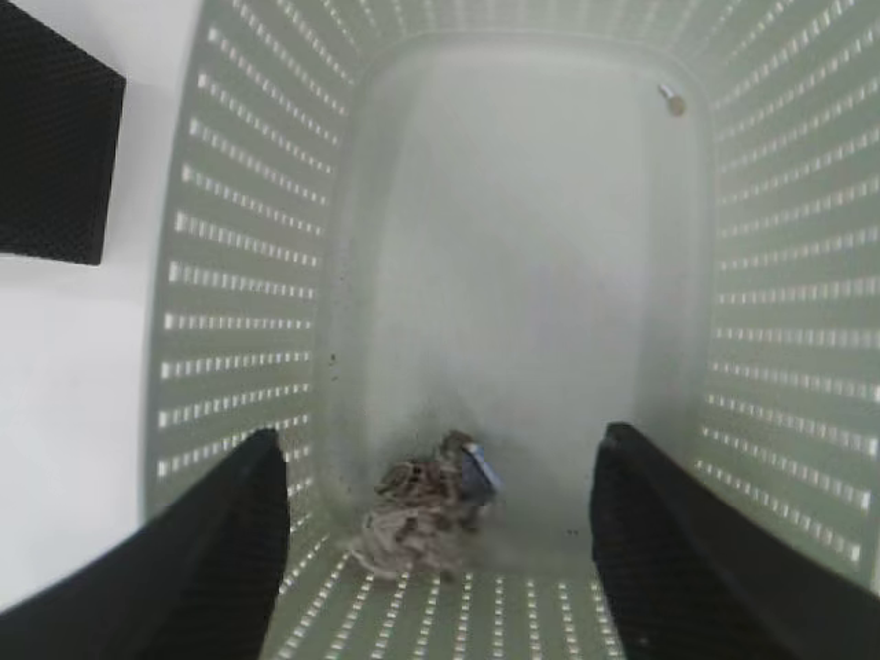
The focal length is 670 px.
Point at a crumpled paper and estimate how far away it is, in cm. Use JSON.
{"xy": [422, 517], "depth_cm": 22.1}
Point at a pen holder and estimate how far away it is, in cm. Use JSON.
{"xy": [48, 151], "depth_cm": 21.3}
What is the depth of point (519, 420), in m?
0.229
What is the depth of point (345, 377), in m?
0.234
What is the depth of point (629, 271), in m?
0.229
